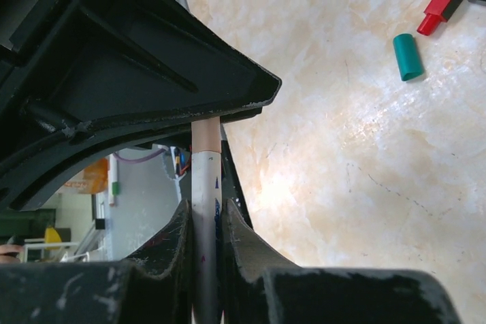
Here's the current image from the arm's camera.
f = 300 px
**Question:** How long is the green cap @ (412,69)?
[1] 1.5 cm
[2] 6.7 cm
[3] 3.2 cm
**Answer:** [3]

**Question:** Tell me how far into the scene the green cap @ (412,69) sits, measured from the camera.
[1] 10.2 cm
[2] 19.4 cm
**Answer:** [2]

